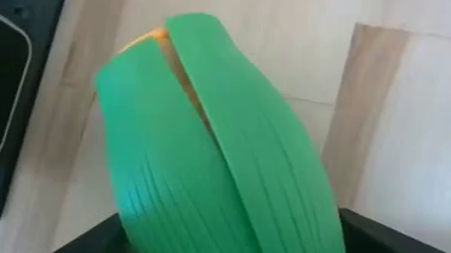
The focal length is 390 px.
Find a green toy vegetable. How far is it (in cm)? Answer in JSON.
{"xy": [224, 197], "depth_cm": 7.6}
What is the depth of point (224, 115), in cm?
7.9
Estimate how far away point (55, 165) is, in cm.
13.0
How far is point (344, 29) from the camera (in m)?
0.116
